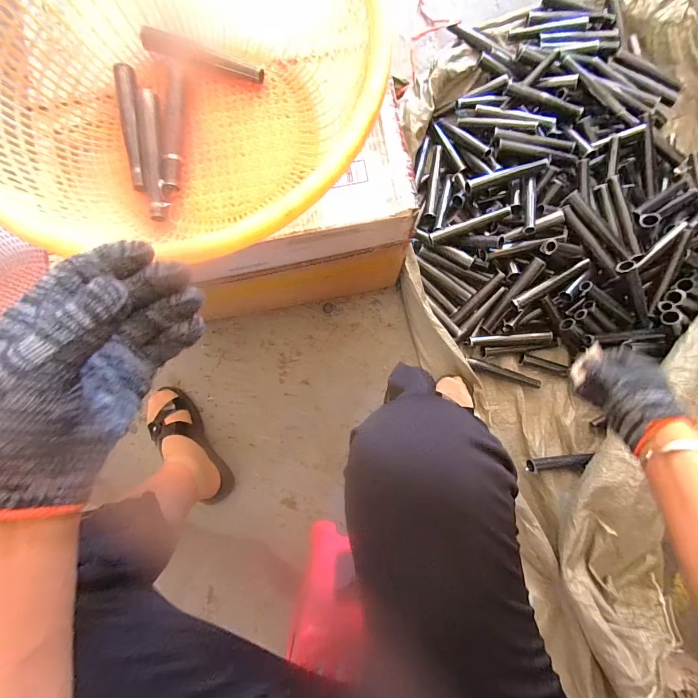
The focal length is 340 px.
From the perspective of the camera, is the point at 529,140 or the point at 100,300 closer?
the point at 100,300

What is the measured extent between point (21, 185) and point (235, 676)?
19.62 inches

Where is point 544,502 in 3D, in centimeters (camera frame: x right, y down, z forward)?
(36.0, 28.2, 63.5)

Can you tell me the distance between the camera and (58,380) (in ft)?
0.536

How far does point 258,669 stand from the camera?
322mm

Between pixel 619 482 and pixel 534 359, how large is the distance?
23.8 cm

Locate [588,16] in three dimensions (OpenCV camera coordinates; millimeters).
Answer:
(469, -650, 675)

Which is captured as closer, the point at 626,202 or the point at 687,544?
the point at 687,544

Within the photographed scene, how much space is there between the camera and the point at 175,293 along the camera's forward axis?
22.3cm

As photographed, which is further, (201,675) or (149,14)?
(149,14)

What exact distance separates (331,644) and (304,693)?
0.104 metres

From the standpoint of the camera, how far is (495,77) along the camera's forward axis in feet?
2.284

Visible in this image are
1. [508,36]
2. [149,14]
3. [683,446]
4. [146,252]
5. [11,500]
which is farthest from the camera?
[508,36]

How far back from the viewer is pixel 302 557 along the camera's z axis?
633mm

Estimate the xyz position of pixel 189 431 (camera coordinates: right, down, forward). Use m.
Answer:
(-0.301, 0.156, 0.649)

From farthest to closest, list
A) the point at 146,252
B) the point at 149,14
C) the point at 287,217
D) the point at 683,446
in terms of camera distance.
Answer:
the point at 149,14, the point at 683,446, the point at 287,217, the point at 146,252

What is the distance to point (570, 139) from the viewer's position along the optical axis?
2.066 feet

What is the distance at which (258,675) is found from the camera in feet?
1.045

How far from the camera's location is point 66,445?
0.177 metres

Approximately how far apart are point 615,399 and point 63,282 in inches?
20.12

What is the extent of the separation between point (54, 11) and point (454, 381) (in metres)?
0.716

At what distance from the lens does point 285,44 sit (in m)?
0.422

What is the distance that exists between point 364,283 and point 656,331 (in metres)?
0.537
